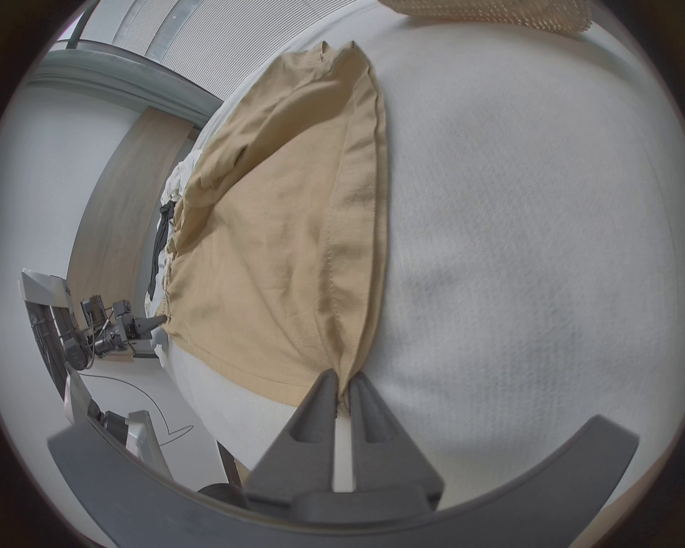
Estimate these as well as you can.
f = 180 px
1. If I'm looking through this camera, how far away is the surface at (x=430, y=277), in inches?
2.6 in
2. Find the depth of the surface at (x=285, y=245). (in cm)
11.0 cm
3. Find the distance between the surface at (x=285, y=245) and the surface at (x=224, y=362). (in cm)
13.2 cm
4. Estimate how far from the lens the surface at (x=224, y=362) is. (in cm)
14.7 cm
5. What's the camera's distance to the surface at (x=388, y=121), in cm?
8.3 cm
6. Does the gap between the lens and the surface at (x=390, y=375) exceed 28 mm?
yes
